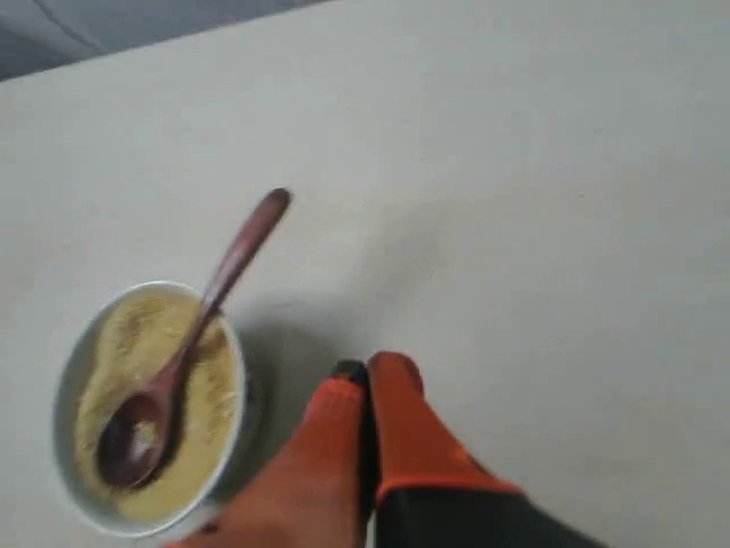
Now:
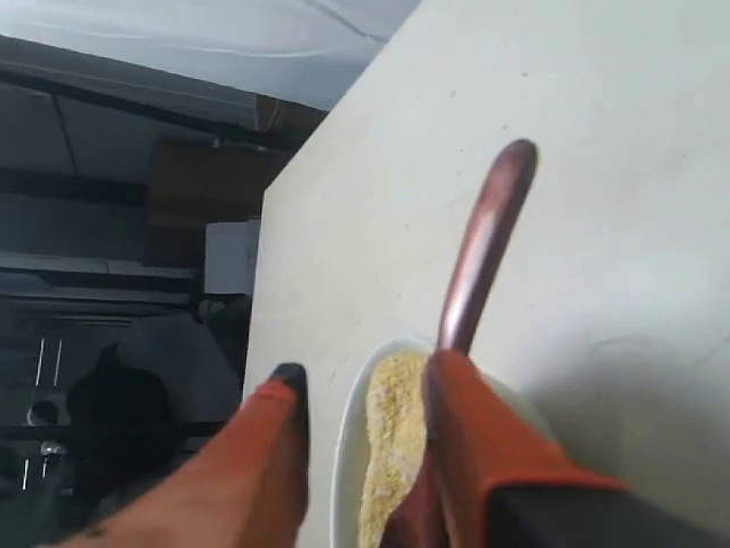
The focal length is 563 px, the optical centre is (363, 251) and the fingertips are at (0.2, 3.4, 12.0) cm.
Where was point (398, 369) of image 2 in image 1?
[147, 304]
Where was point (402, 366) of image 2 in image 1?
[152, 302]
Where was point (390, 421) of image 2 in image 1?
[128, 340]
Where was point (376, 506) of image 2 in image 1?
[101, 399]
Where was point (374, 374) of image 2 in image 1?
[120, 307]
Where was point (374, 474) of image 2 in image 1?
[102, 378]
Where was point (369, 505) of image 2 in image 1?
[93, 400]
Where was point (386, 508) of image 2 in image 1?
[113, 400]
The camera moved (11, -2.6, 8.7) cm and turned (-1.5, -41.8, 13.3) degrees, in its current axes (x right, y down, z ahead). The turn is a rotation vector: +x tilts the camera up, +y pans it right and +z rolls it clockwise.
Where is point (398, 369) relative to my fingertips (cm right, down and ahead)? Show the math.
In image 1: (147, 304)
Lens distortion: small
With the camera's turn undone = (147, 304) rotated by (1.5, 41.8, -13.3) degrees = (590, 287)
Disparity in x = 590 - 398 = 192 px
Pixels from centre = 590 - 363 = 227 px
Depth = (focal length * move right - pixels from centre * move ahead) / disparity = (563 * 11 - 227 * 8.7) / 192 = (6193 - 1974.9) / 192 = 4218.1 / 192 = 22.0 cm
Right of the camera = (x - centre x) * depth / focal length = (398 - 363) * 22.0 / 563 = 1.4 cm
Down from the camera = (y - centre y) * depth / focal length = (369 - 251) * 22.0 / 563 = 4.6 cm
From the fingertips = (right, down, depth) - fingertips = (1.4, 4.6, 22.0) - (0.2, 3.4, 12.0) = (1.2, 1.2, 10.0) cm
Is that point where the fingertips would close? no
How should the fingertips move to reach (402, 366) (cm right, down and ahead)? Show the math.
In image 1: (152, 302)
Lens distortion: small
With the camera's turn undone = (152, 302) rotated by (1.5, 41.8, -13.3) degrees = (595, 285)
Disparity in x = 595 - 402 = 193 px
Pixels from centre = 595 - 363 = 232 px
Depth = (focal length * move right - pixels from centre * move ahead) / disparity = (563 * 11 - 232 * 8.7) / 193 = (6193 - 2018.4) / 193 = 4174.6 / 193 = 21.6 cm
Right of the camera = (x - centre x) * depth / focal length = (402 - 363) * 21.6 / 563 = 1.5 cm
Down from the camera = (y - centre y) * depth / focal length = (366 - 251) * 21.6 / 563 = 4.4 cm
From the fingertips = (right, down, depth) - fingertips = (1.5, 4.4, 21.6) - (0.2, 3.4, 12.0) = (1.3, 1.0, 9.6) cm
Is that point where the fingertips would close? no
